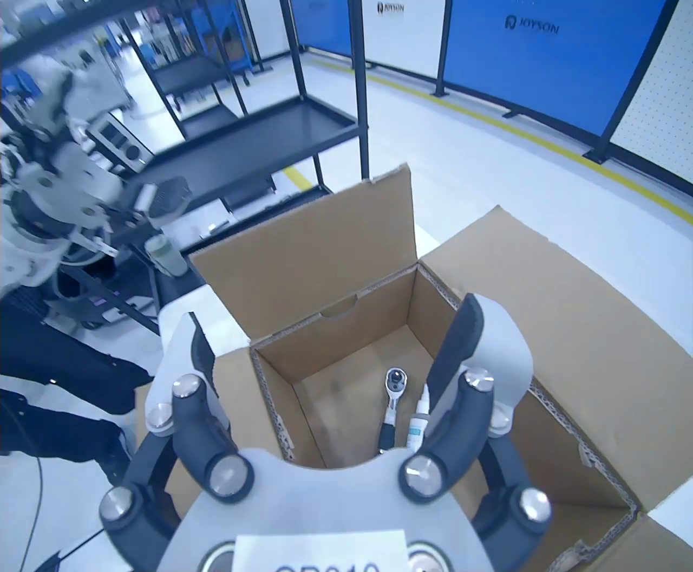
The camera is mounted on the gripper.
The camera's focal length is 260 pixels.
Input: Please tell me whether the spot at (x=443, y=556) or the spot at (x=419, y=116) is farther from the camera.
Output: spot at (x=419, y=116)
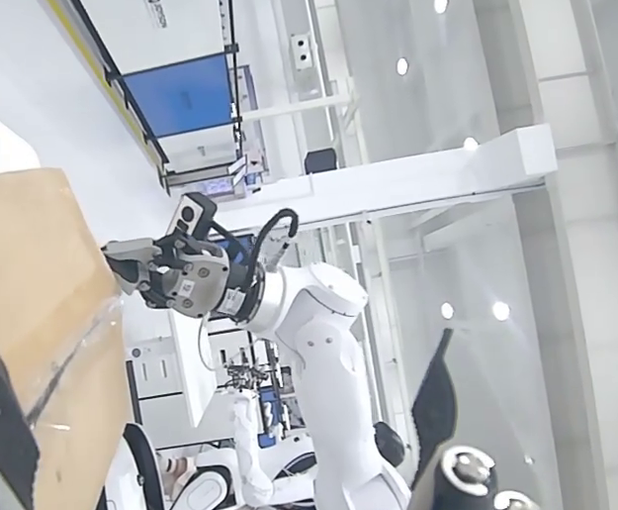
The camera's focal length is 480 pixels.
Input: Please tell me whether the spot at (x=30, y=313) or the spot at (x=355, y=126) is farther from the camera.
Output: spot at (x=355, y=126)
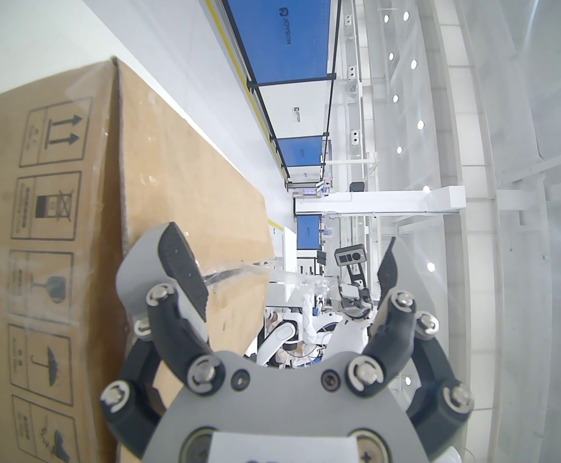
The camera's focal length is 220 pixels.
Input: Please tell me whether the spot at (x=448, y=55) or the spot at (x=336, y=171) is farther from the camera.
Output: spot at (x=336, y=171)
